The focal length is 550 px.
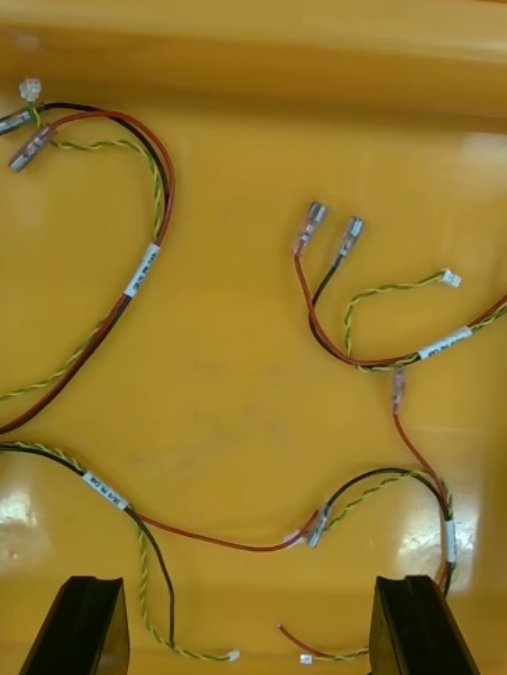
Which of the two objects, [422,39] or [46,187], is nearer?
[422,39]

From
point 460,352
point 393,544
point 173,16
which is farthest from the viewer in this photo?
point 393,544

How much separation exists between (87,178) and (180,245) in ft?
0.143

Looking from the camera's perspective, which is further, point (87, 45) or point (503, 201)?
point (503, 201)

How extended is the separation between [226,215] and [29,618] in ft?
0.717

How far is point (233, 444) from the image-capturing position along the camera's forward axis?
0.246 m

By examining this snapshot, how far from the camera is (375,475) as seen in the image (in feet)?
0.832

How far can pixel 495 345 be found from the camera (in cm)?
23.7

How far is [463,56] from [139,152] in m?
0.118

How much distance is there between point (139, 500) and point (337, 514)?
0.092 metres

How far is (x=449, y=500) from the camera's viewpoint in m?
0.259

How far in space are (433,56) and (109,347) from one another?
15.9cm

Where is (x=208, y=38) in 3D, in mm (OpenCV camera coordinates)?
(-12, -78, 141)

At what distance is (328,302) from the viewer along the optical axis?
0.228 metres

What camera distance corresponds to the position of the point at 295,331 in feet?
0.759

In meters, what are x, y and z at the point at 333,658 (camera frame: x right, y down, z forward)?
(0.041, 0.164, 0.281)

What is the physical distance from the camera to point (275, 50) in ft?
0.479

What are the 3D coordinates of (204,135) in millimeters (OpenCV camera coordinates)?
(-19, -77, 207)

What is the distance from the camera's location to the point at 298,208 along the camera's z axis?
216 mm

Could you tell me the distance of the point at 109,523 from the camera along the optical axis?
0.839 feet

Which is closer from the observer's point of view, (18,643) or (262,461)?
(262,461)

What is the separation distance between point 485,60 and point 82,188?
0.145 m

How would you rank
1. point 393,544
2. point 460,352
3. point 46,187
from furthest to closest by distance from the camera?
point 393,544
point 460,352
point 46,187
